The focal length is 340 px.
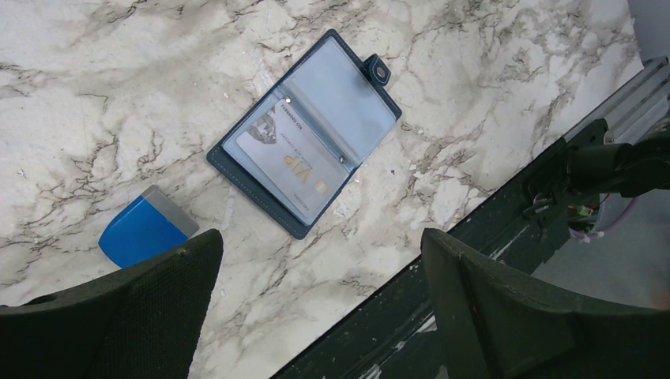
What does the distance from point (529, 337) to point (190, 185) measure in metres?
0.24

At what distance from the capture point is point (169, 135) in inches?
9.74

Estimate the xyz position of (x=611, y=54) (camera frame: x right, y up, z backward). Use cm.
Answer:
(40.8, 20.8, -50.6)

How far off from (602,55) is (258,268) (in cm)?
56.7

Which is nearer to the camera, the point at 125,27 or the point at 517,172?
the point at 125,27

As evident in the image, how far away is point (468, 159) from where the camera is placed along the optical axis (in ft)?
1.25

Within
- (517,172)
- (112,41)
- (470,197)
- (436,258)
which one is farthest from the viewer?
(517,172)

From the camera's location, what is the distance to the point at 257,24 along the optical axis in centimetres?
27.3

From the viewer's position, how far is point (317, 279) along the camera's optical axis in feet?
1.00

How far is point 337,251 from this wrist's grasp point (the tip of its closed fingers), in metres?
0.17

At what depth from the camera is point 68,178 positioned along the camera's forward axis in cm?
22.2

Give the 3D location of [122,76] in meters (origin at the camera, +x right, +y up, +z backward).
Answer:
(-0.148, 0.081, -0.233)

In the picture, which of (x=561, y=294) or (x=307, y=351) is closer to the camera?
(x=561, y=294)

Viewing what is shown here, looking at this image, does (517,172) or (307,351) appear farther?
(517,172)

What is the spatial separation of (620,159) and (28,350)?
51.5 cm

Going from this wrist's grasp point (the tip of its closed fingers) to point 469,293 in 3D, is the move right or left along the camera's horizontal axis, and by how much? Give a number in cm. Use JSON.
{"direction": "right", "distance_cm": 4.5}

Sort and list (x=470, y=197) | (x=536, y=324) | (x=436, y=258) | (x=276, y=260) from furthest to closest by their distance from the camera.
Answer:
(x=470, y=197) → (x=276, y=260) → (x=436, y=258) → (x=536, y=324)

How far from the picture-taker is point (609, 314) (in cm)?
4.9

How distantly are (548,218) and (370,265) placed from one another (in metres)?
0.27

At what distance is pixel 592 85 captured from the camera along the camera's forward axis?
1.601 ft

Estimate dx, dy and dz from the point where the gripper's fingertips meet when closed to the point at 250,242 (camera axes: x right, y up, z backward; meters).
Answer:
(-0.064, -0.021, -0.127)

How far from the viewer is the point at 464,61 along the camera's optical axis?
375 mm

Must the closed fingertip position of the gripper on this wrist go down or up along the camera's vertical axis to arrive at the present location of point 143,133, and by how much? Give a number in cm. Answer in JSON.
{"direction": "up", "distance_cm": 6.1}

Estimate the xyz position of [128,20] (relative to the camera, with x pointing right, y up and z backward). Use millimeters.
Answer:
(-145, 120, -234)

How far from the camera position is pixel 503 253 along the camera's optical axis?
0.41 metres

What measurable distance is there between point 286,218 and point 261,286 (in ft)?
0.20

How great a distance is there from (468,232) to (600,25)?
1.271 ft
